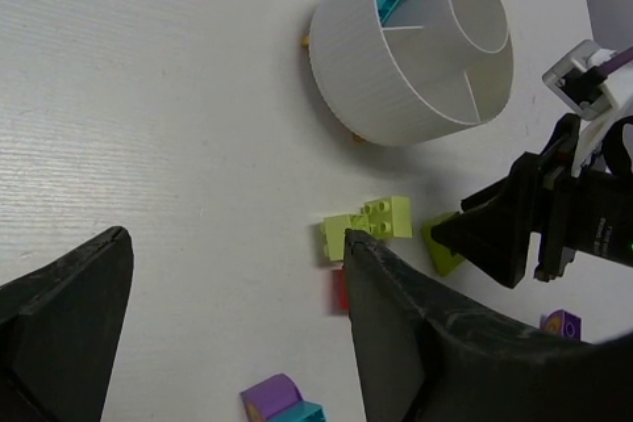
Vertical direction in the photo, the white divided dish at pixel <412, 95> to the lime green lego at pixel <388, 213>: down.
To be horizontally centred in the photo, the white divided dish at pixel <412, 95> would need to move left.
